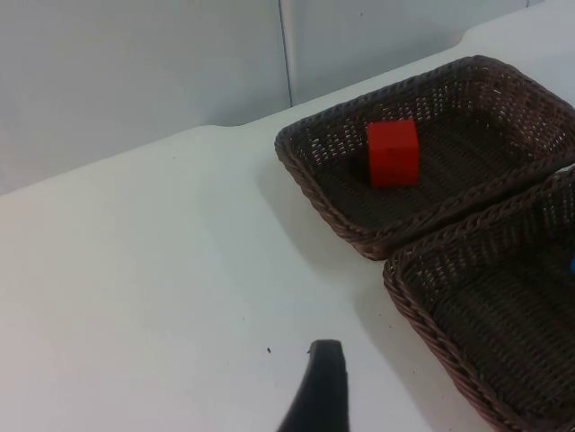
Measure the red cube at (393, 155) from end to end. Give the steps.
Physical span: about 6.7 cm
Endpoints: (391, 122), (396, 185)
Apparent span = sqrt((396 - 391)^2 + (185 - 122)^2) = 63 px
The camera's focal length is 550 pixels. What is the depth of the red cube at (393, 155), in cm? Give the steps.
Depth = focal length * physical span / apparent span = 550 * 6.7 / 63 = 58.5 cm
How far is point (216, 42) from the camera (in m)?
0.66
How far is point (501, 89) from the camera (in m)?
0.63
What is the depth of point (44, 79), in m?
0.60
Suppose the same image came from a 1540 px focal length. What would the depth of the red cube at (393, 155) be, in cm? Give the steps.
Depth = focal length * physical span / apparent span = 1540 * 6.7 / 63 = 163.8 cm
